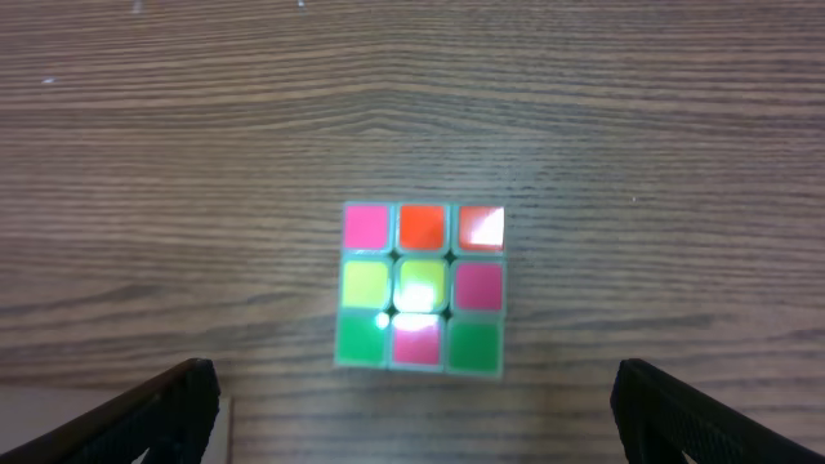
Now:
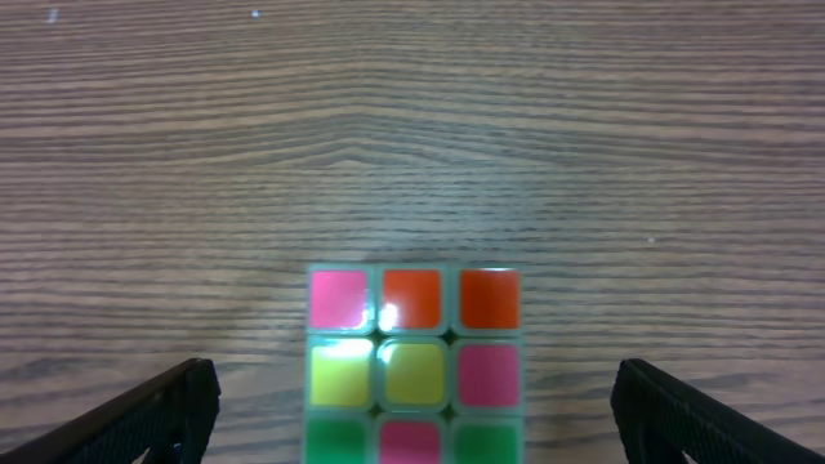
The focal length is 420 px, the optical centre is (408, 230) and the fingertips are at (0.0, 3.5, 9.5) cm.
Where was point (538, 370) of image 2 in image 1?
[531, 306]
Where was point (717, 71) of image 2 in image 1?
[703, 51]
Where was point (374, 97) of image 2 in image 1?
[399, 74]
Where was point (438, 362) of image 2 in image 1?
[440, 275]
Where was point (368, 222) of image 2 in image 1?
[392, 180]
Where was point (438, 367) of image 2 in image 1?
[440, 280]
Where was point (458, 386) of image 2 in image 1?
[454, 294]
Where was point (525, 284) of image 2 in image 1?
[521, 232]
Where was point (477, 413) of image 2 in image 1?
[468, 314]
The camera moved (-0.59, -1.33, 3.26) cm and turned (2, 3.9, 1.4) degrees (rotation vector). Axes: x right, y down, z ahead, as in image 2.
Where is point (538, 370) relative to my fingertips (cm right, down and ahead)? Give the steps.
Match in image 1: (531, 306)
Lens distortion: small
With the camera's turn undone = (531, 306) rotated by (-2, -3.9, -1.4) degrees = (503, 317)
Parallax in y = 317 - 370 = -53 px
Pixels from centre = 317 - 230 = 87 px
Depth = (focal length · move down - pixels from centre · move ahead) / parallax = (420 · (-1.33) - 87 · 3.26) / (-53) = (-558.6 - 283.62) / (-53) = -842.22 / (-53) = 15.9 cm
Right of the camera = (x - centre x) · depth / focal length = (538 - 408) · 15.9 / 420 = 4.9 cm
Down from the camera = (y - centre y) · depth / focal length = (370 - 230) · 15.9 / 420 = 5.3 cm
From the fingertips = (right, down, depth) - fingertips = (4.9, 5.3, 15.9) - (0.0, 3.5, 9.5) = (4.9, 1.8, 6.4) cm
Between the fingers? no
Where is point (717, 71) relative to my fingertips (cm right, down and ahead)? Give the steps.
Match in image 1: (703, 51)
Lens distortion: small
With the camera's turn undone = (703, 51) rotated by (-2, -3.9, -1.4) degrees = (655, 69)
Parallax in x = 655 - 717 = -62 px
Pixels from centre = 655 - 408 = 247 px
Depth = (focal length · move right - pixels from centre · move ahead) / parallax = (420 · (-0.59) - 247 · 3.26) / (-62) = (-247.8 - 805.22) / (-62) = -1053.02 / (-62) = 17.0 cm
Right of the camera ≈ 12.7 cm
Down from the camera ≈ -6.5 cm
From the fingertips = (right, down, depth) - fingertips = (12.7, -6.5, 17.0) - (0.0, 3.5, 9.5) = (12.7, -10.0, 7.5) cm
Between the fingers? no
